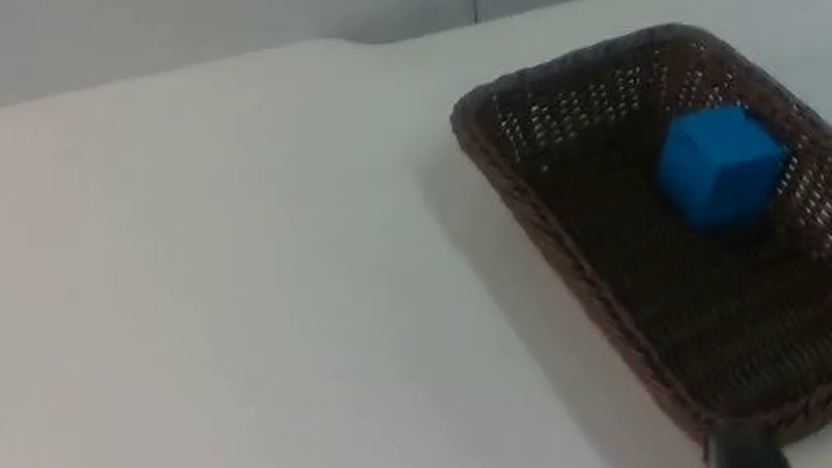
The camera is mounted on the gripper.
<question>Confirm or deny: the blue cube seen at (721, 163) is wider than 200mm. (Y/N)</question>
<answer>N</answer>
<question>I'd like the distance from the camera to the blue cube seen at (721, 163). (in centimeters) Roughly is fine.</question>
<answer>About 57cm</answer>
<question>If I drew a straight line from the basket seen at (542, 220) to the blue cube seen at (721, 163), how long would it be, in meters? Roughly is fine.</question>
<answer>About 0.11m</answer>
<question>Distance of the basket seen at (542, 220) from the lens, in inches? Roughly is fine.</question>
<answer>About 21in</answer>
